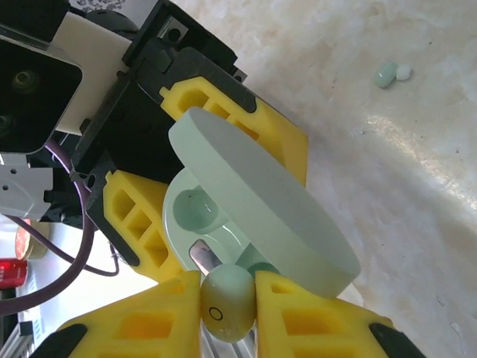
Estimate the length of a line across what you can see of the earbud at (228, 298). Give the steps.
Real span ~ 1.9 cm
Edge pixels: (228, 264), (228, 342)
Span in the image = 342 - 264 = 78 px
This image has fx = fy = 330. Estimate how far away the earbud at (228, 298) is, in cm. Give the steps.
Distance = focal length * real span / span in the image = 330 * 1.9 / 78 = 8.0 cm
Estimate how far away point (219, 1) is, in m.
0.45
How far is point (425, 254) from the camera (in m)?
0.23
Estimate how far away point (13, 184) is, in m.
0.33
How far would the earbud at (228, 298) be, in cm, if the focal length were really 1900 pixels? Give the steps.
Distance = focal length * real span / span in the image = 1900 * 1.9 / 78 = 46.3 cm
